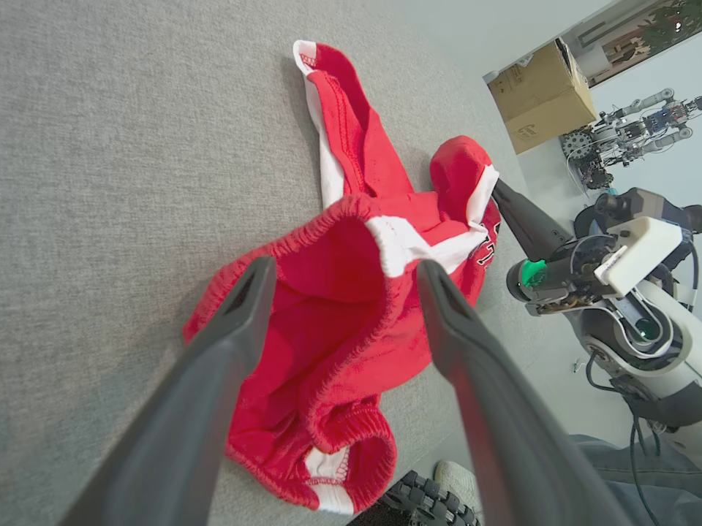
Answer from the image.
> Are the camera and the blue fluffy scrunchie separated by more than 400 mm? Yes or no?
no blue fluffy scrunchie visible
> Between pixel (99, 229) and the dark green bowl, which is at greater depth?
no dark green bowl visible
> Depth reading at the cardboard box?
roughly 1051 mm
